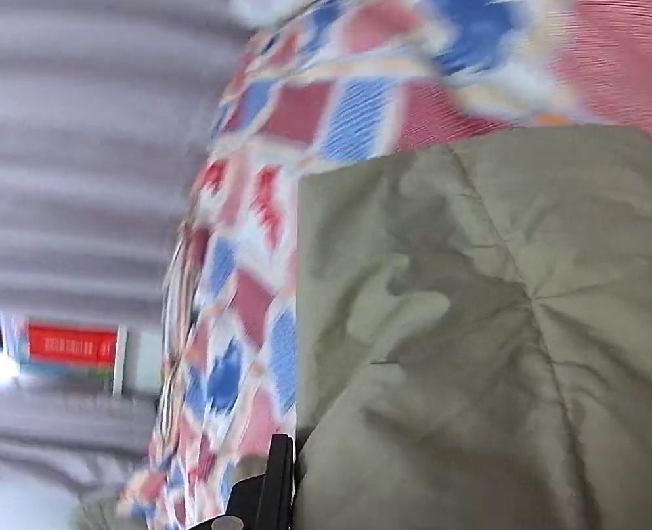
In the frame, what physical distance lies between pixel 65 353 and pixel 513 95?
1.45 m

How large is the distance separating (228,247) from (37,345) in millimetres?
983

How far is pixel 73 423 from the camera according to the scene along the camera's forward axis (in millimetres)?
1085

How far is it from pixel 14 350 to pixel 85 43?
1.13 meters

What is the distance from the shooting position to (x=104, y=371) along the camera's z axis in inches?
51.27

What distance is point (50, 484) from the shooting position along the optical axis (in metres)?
0.98

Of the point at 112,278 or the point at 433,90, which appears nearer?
the point at 433,90

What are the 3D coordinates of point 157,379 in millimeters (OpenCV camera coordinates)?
(-573, 373, 1252)

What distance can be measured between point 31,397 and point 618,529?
149.7 cm

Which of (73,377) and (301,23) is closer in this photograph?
(301,23)

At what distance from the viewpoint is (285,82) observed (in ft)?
1.84

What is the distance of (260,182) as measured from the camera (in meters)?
0.59

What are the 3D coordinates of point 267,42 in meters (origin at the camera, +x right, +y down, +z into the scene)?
(-0.109, -0.461, 0.733)

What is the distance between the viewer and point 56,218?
79.4 centimetres

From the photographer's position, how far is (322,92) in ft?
1.58

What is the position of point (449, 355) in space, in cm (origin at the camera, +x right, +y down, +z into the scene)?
(3.2, 2.2, 9.8)

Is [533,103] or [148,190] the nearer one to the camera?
[533,103]

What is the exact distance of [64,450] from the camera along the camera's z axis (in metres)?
1.04

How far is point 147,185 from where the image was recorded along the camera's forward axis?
865mm

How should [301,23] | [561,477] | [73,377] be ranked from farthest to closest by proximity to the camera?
[73,377], [301,23], [561,477]

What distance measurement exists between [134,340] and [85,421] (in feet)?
1.10

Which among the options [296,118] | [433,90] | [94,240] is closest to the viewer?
[433,90]

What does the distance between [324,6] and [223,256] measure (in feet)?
1.52
